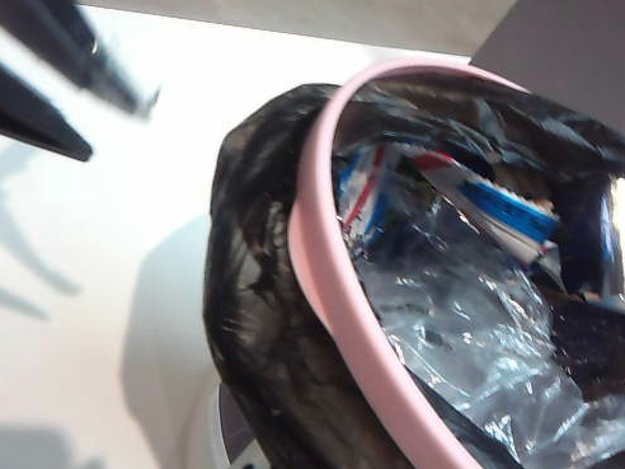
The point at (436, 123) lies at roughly 9.6 inches from the camera.
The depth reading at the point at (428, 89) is 10.1 inches.
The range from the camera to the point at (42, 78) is 21.1 inches.
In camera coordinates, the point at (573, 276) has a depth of 9.8 inches.
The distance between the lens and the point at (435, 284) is 9.6 inches.
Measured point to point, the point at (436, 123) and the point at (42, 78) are 16.9 inches apart.
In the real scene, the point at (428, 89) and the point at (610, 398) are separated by 5.9 inches, point to point.
